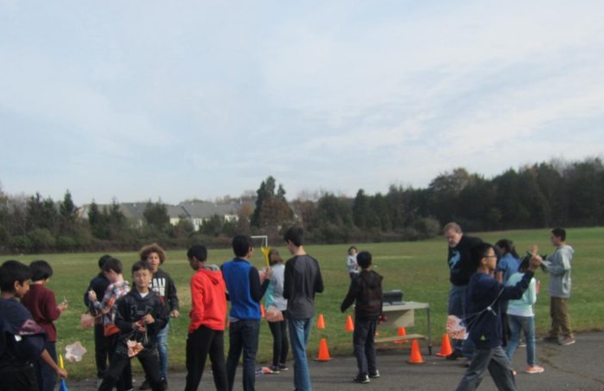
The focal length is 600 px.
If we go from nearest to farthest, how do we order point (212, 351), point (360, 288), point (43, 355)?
1. point (43, 355)
2. point (212, 351)
3. point (360, 288)

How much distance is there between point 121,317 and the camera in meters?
6.65

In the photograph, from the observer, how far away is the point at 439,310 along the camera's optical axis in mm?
17303

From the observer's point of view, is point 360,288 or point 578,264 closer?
point 360,288

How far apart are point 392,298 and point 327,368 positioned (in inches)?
80.6

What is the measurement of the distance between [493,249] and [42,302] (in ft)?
17.2

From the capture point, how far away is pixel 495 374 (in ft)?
20.8

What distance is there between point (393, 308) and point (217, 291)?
4243 millimetres

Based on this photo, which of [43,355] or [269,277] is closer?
[43,355]

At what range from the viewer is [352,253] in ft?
66.6

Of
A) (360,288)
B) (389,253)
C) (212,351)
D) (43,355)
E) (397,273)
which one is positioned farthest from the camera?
(389,253)

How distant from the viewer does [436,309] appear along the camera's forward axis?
1771 centimetres

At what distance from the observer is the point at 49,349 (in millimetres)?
7184

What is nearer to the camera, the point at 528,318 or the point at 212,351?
the point at 212,351

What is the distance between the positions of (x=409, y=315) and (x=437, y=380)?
250 centimetres

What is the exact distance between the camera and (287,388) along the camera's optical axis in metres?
7.98

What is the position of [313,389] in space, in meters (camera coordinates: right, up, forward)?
(0.15, -2.58, 7.85)

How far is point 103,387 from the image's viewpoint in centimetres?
642

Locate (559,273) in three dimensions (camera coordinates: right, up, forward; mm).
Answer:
(4483, -1375, 10589)

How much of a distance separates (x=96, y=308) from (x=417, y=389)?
4.30m

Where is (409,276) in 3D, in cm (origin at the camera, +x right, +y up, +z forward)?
(540, -409, 3023)

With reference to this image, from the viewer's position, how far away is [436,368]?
9025mm

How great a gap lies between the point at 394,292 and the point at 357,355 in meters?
2.67
